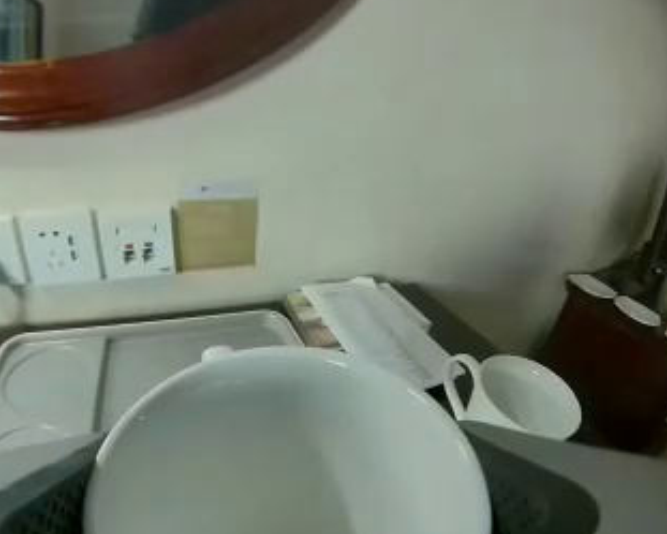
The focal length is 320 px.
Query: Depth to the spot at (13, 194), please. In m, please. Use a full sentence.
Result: Measured from the camera, the spot at (13, 194) is 0.252 m away.
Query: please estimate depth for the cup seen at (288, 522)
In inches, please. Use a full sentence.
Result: The distance between the lens and the cup seen at (288, 522) is 3.5 in.
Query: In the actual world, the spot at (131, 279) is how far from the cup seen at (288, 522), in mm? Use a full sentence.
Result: The spot at (131, 279) and the cup seen at (288, 522) sit about 367 mm from each other.
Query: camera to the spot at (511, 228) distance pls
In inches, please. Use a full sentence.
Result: Relative to the camera, the spot at (511, 228) sits at a depth of 26.4 in.
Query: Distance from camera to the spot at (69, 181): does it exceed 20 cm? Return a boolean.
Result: true
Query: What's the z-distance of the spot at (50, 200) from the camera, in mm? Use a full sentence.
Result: In this image, the depth of the spot at (50, 200) is roughly 277 mm.
